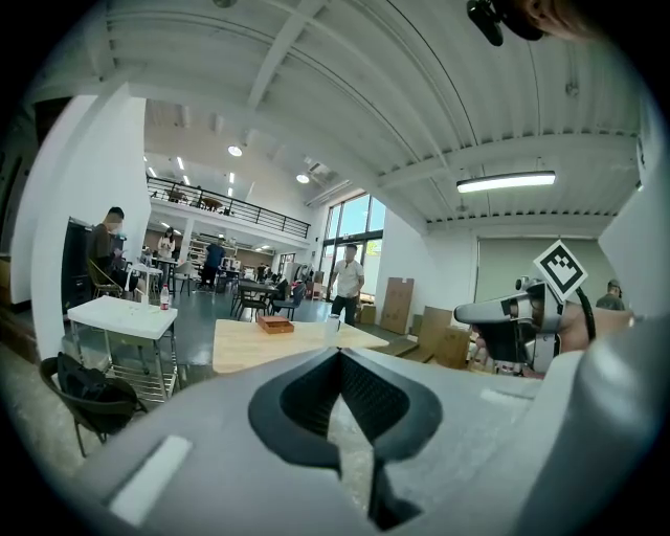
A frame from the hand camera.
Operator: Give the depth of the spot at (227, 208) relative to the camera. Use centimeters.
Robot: 582.7 cm
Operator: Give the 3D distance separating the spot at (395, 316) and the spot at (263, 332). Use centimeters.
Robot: 300.9 cm
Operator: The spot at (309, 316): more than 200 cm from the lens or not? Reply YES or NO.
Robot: YES
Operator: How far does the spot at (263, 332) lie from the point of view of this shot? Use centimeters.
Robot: 115.2 cm
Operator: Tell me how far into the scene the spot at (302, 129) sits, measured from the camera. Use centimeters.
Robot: 133.5 cm
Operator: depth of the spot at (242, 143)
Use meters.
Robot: 4.928 m
